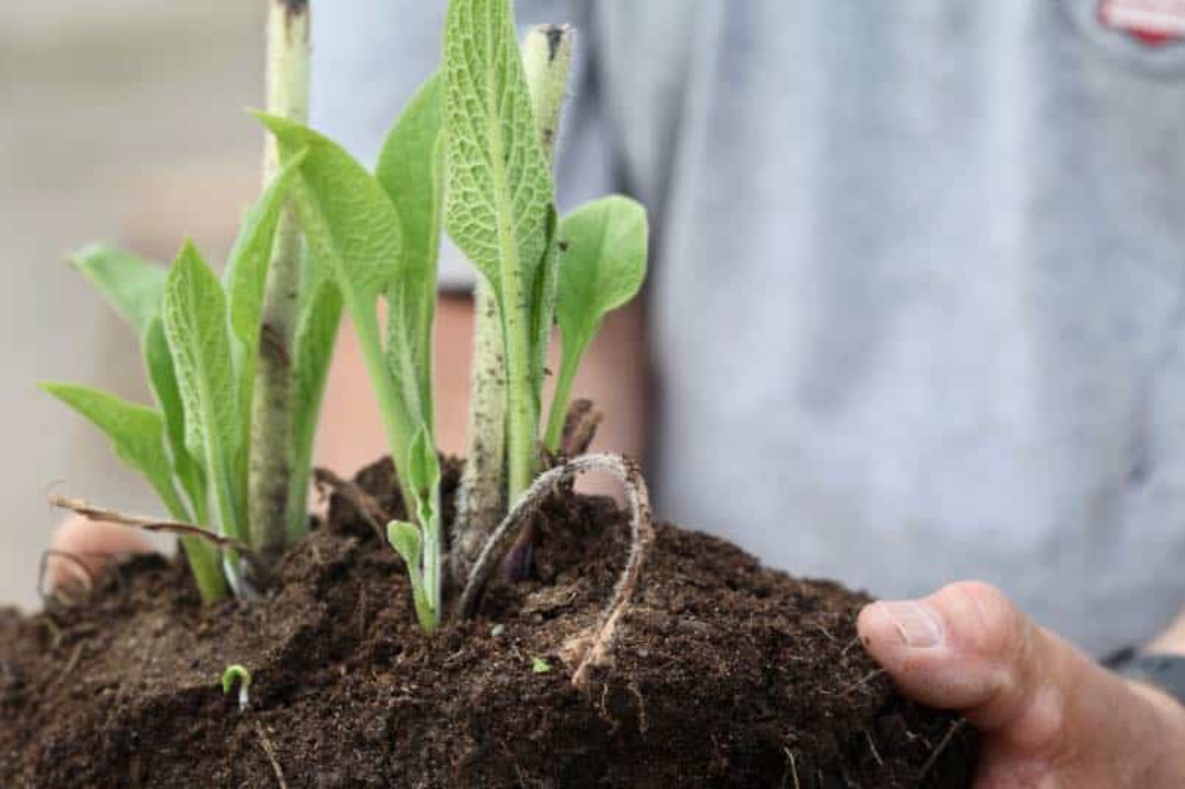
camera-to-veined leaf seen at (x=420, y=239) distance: 548 millimeters
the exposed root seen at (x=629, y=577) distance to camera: 478 millimeters
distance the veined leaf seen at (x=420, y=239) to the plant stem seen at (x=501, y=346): 40 millimeters
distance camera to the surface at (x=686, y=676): 485 millimeters
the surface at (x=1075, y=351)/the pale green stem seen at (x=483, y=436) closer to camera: The pale green stem seen at (x=483, y=436)
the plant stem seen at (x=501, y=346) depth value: 527 millimeters
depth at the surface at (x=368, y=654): 514 millimeters
